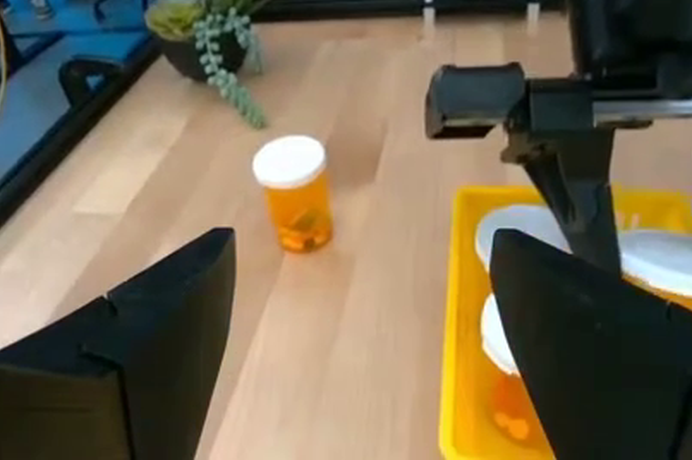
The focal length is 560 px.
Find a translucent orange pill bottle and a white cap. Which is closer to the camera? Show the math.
Translucent orange pill bottle: at (289, 160), depth ~ 34.8 cm
White cap: at (679, 263), depth ~ 21.3 cm
Depths: 21.3 < 34.8
Closer to the camera: white cap
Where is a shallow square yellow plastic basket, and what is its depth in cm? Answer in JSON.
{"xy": [648, 210], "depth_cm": 28.5}
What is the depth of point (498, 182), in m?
0.397
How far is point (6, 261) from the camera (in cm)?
41.6
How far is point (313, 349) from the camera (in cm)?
31.3
